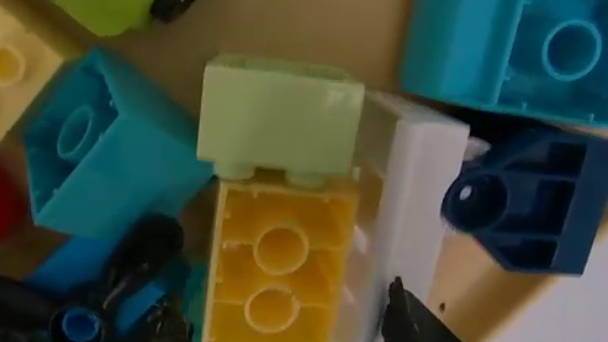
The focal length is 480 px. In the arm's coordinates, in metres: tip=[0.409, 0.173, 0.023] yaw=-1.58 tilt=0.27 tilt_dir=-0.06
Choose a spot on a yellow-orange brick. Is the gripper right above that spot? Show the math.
Yellow-orange brick: pixel (274, 308)
Going straight down, the gripper lands at: (277, 293)
Gap right in the picture ≈ -0.001 m
Gap up in the picture ≈ -0.004 m
Picture right, in the arm's axes = (cos(yaw), sin(yaw)) = (cos(-1.58), sin(-1.58)) = (-0.009, -1.000)
Picture up, in the arm's axes = (-sin(yaw), cos(yaw)) = (1.000, -0.009)
Move = gap right · picture right + gap up · picture up = -0.001 · (-0.009, -1.000) + (-0.004) · (1.000, -0.009) = (-0.004, 0.001) m
New position = tip + move = (0.409, 0.173) + (-0.004, 0.001) = (0.405, 0.174) m
Distance to move = √((-0.004)² + 0.001²) = 0.004 m
Lined up (within 0.02 m)? 0.004 < 0.02, so yes
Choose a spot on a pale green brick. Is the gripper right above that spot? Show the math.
Pale green brick: pixel (281, 120)
Going straight down, the gripper lands at: (277, 293)
Gap right in the picture ≈ 0.001 m
Gap up in the picture ≈ 0.039 m
Picture right, in the arm's axes = (cos(yaw), sin(yaw)) = (cos(-1.58), sin(-1.58)) = (-0.009, -1.000)
Picture up, in the arm's axes = (-sin(yaw), cos(yaw)) = (1.000, -0.009)
Move = gap right · picture right + gap up · picture up = 0.001 · (-0.009, -1.000) + 0.039 · (1.000, -0.009) = (0.039, -0.001) m
New position = tip + move = (0.409, 0.173) + (0.039, -0.001) = (0.448, 0.172) m
Distance to move = √(0.039² + (-0.001)²) = 0.039 m
Lined up (within 0.02 m)? 0.039 ≥ 0.02, so no
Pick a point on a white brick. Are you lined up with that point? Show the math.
White brick: pixel (426, 203)
Going straight down, the gripper lands at: (277, 293)
Gap right in the picture ≈ 0.030 m
Gap up in the picture ≈ 0.022 m
Picture right, in the arm's axes = (cos(yaw), sin(yaw)) = (cos(-1.58), sin(-1.58)) = (-0.009, -1.000)
Picture up, in the arm's axes = (-sin(yaw), cos(yaw)) = (1.000, -0.009)
Move = gap right · picture right + gap up · picture up = 0.030 · (-0.009, -1.000) + 0.022 · (1.000, -0.009) = (0.022, -0.030) m
New position = tip + move = (0.409, 0.173) + (0.022, -0.030) = (0.431, 0.143) m
Distance to move = √(0.022² + (-0.030)²) = 0.037 m
Lined up (within 0.02 m)? 0.037 ≥ 0.02, so no
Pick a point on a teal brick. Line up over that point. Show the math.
Teal brick: pixel (535, 41)
Going straight down, the gripper lands at: (277, 293)
Gap right in the picture ≈ 0.061 m
Gap up in the picture ≈ 0.055 m
Picture right, in the arm's axes = (cos(yaw), sin(yaw)) = (cos(-1.58), sin(-1.58)) = (-0.009, -1.000)
Picture up, in the arm's axes = (-sin(yaw), cos(yaw)) = (1.000, -0.009)
Move = gap right · picture right + gap up · picture up = 0.061 · (-0.009, -1.000) + 0.055 · (1.000, -0.009) = (0.054, -0.061) m
New position = tip + move = (0.409, 0.173) + (0.054, -0.061) = (0.463, 0.112) m
Distance to move = √(0.054² + (-0.061)²) = 0.081 m
Lined up before moving (within 0.02 m)? 0.081 ≥ 0.02, so no
